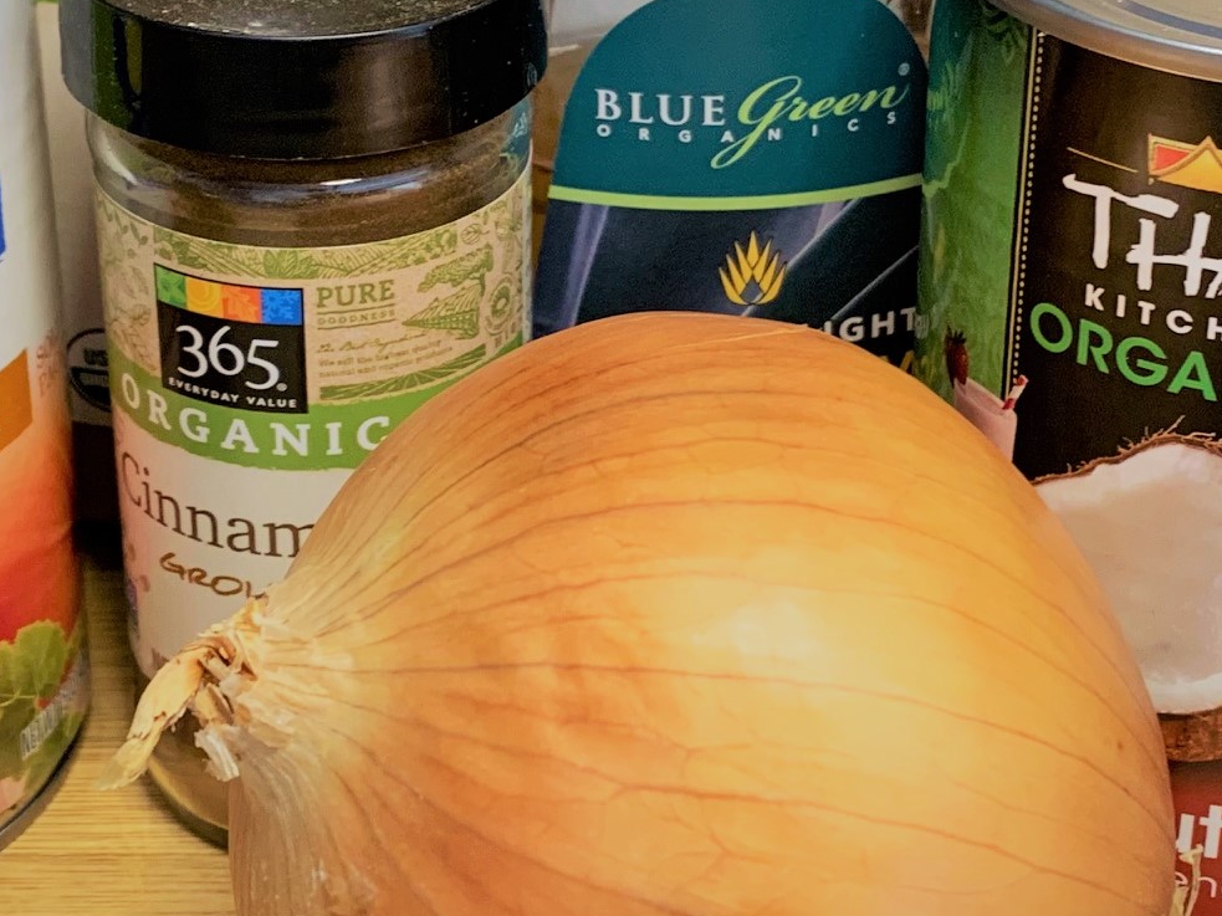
**So how far is the spot at pixel (x=619, y=0) from the black plastic lid near (x=301, y=8)? Give it in m. Format: JSON**
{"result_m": 0.055}

**dist the spot at pixel (x=73, y=907) to the spot at pixel (x=1187, y=137)? Give it in m. Format: JSON**
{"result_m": 0.145}

**Estimate how far from the lens the spot at pixel (x=1093, y=280) is. Give it in m. Format: JSON**
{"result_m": 0.346}

